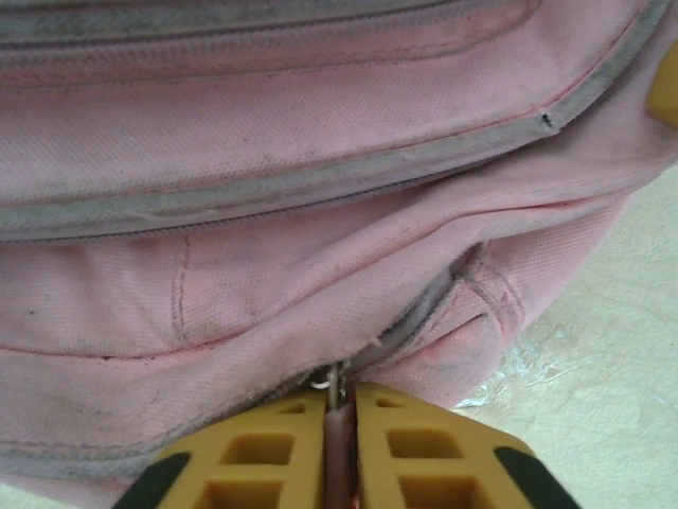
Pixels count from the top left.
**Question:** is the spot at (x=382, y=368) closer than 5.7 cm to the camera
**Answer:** nope

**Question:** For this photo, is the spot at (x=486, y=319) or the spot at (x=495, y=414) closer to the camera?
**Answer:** spot at (x=486, y=319)

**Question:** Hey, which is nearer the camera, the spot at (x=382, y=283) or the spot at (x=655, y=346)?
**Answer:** spot at (x=382, y=283)

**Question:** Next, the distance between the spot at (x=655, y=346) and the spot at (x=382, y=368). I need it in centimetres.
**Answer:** 12.9

